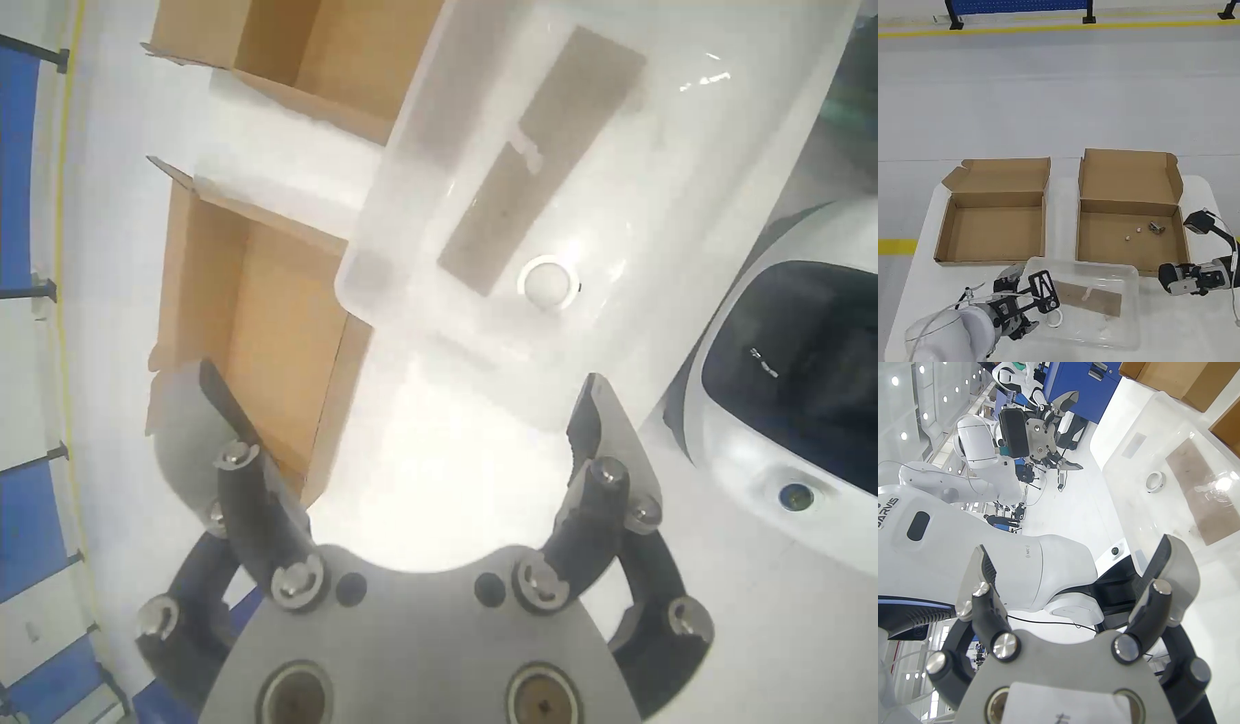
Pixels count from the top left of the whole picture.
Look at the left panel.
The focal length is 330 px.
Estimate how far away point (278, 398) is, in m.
0.44
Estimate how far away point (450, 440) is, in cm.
35.0
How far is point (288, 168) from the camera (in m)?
0.36
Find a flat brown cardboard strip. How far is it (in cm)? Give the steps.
Pixel: (542, 150)
Edge pixels: (509, 143), (565, 178)
Apparent span = sqrt((565 - 509)^2 + (178 - 143)^2) = 66 px
Physical span: about 5.6 cm
Depth = focal length * physical span / apparent span = 330 * 5.6 / 66 = 28.0 cm
